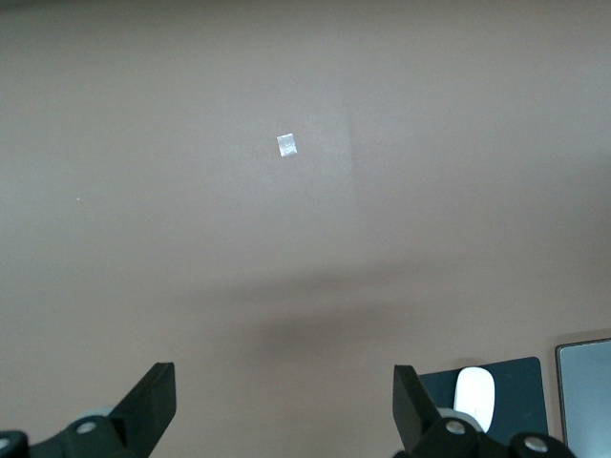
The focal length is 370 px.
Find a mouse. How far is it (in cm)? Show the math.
Location: (474, 391)
Opposite edges: (472, 417), (477, 367)
Size in pixels = √((477 − 472)² + (417 − 367)²) = 50 px
Actual size ≈ 7.6 cm
Depth = focal length × actual size / size in pixels = 370 × 7.6 / 50 = 56.2 cm
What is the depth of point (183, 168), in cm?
54.7
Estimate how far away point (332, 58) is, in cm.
53.3
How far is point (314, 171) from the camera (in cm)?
54.9
